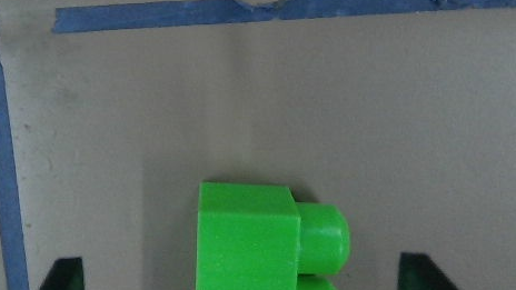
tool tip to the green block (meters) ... 0.031
